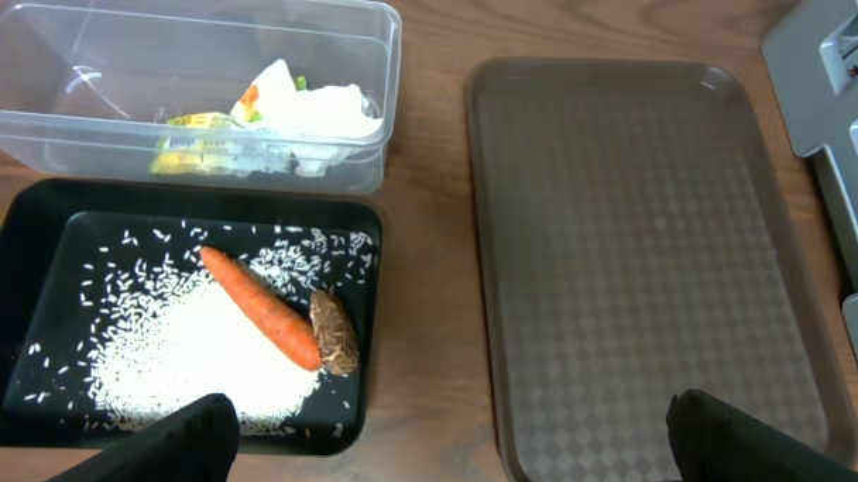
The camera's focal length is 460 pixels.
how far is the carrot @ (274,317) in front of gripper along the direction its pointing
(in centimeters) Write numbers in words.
Twenty-one centimetres
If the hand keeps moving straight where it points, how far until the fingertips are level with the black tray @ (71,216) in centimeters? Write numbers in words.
Twenty-eight centimetres
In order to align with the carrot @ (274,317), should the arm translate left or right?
Left
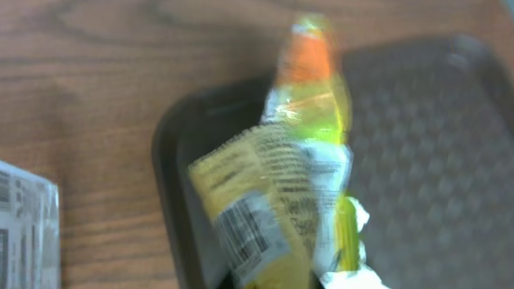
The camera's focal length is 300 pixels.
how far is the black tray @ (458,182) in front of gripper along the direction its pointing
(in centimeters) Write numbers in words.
Fourteen centimetres
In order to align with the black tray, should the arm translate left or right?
Right
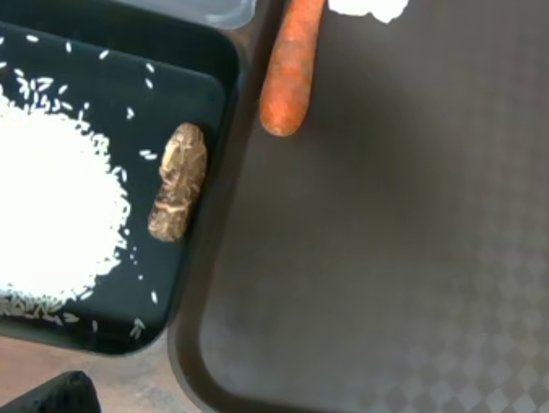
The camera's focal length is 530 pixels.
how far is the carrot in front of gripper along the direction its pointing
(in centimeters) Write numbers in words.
Twenty-seven centimetres
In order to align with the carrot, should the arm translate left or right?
Left
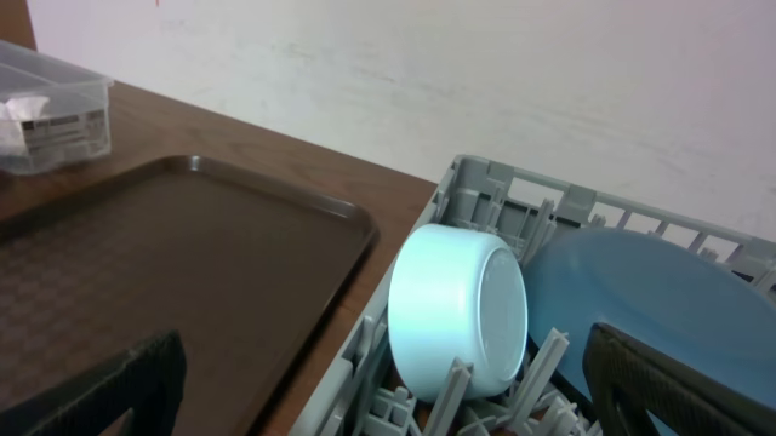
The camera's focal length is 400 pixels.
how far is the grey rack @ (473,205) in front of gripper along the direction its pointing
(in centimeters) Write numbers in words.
Thirty-eight centimetres
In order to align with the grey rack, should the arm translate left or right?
Right
